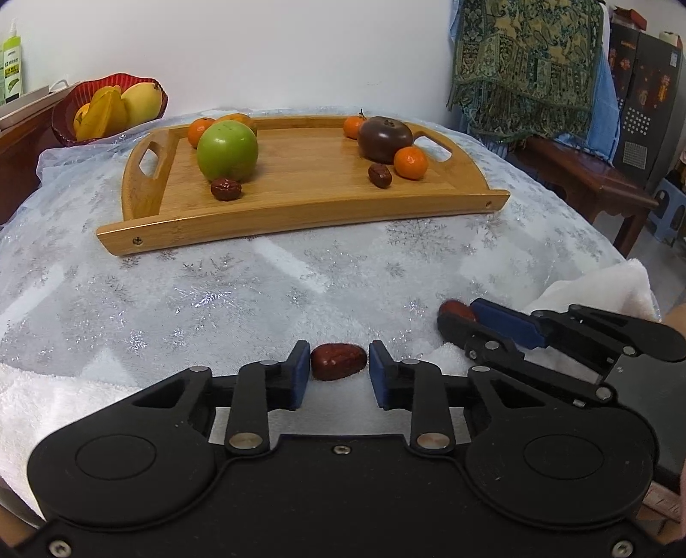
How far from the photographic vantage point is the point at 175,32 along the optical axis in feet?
1.590

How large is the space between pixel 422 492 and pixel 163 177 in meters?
0.328

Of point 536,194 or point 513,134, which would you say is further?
point 513,134

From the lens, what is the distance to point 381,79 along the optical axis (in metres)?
0.704

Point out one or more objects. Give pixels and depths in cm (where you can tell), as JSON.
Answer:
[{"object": "green apple", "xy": [227, 150], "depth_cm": 24.9}, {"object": "red bowl", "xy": [64, 120]}, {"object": "dark purple fruit", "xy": [384, 134], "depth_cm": 33.2}, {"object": "red date", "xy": [338, 366], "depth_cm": 15.3}, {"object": "white towel", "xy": [600, 287], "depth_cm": 20.0}, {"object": "wooden tray", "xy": [299, 214], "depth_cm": 23.8}]

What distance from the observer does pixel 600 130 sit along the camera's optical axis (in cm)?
77.8

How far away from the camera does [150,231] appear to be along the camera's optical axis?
0.647 ft

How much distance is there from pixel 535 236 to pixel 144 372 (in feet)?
1.226

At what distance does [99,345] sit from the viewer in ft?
0.497

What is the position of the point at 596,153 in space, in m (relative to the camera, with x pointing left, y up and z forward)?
(-0.880, 0.405, 0.787)

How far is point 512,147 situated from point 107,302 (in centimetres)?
90.0

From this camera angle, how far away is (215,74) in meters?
0.585

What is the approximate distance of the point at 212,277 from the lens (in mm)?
204

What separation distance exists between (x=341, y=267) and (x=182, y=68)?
65.7cm

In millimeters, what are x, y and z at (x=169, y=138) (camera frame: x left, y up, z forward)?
(219, 167, 339)

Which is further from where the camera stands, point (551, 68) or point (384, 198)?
point (551, 68)

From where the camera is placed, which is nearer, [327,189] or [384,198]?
[384,198]

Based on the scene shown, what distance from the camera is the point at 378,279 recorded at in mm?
227
